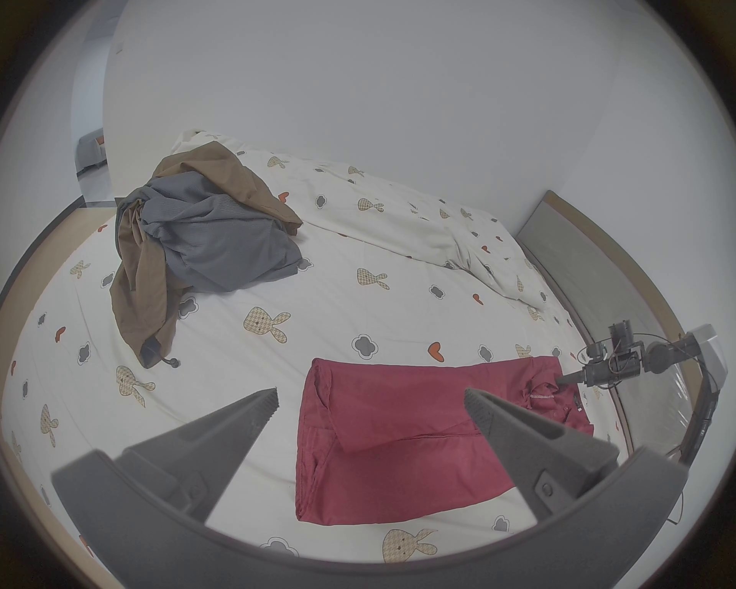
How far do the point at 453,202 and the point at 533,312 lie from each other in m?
0.679

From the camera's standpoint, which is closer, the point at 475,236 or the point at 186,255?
the point at 186,255

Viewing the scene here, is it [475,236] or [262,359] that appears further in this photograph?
[475,236]

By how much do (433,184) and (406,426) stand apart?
103.9 centimetres

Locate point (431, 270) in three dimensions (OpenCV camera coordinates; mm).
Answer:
(188, -73, 569)

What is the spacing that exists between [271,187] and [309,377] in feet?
2.102

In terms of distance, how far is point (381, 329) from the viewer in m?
0.377

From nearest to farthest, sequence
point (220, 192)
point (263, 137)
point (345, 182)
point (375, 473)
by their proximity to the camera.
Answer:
point (375, 473)
point (220, 192)
point (345, 182)
point (263, 137)

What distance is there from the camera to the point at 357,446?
216 millimetres

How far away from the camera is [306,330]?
329mm

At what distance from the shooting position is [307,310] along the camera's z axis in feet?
1.174

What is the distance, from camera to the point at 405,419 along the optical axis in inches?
10.21

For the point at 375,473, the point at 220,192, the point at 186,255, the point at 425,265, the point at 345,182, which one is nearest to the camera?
the point at 375,473

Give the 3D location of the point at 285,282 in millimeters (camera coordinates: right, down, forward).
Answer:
(-166, -28, 387)

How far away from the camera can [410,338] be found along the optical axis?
0.382 meters

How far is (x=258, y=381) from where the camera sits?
0.819 ft

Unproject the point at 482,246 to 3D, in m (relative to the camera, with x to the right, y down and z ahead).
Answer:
(0.452, -0.191, 0.703)

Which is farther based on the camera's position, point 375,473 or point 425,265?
point 425,265

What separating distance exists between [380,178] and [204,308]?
2.992 ft

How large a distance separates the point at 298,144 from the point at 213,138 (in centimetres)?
39.1

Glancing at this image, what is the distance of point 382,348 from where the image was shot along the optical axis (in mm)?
350

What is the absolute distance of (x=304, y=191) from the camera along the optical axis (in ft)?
1.991

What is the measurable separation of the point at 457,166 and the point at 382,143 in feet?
1.294
